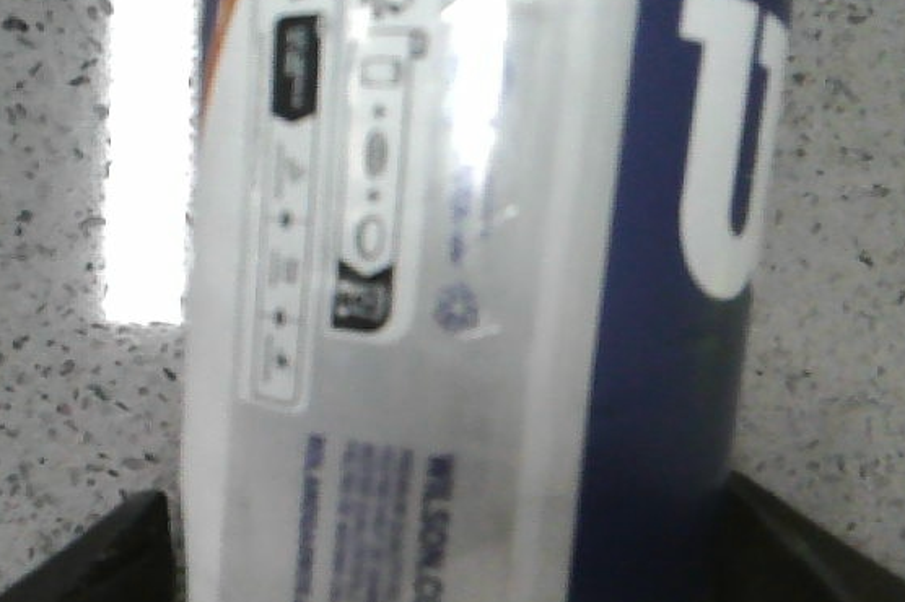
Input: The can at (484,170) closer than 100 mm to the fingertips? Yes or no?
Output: Yes.
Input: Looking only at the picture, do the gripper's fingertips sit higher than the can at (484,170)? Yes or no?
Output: No.
